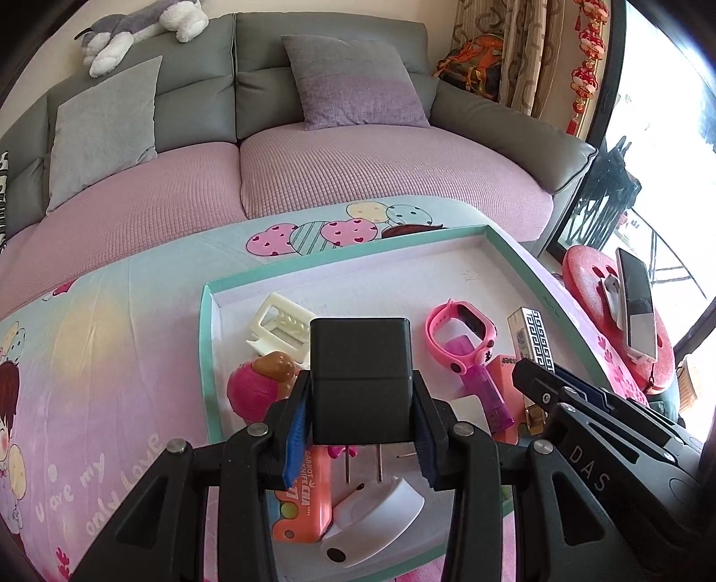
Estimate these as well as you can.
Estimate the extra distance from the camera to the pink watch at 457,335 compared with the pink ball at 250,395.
92 mm
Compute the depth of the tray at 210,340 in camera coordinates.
181 mm
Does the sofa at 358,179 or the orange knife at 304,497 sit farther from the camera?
the sofa
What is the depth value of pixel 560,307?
206 mm
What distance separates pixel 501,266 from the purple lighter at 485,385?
157 mm
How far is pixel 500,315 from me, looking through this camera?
232 mm
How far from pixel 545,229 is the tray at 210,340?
978 mm
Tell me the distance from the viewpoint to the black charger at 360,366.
102 mm
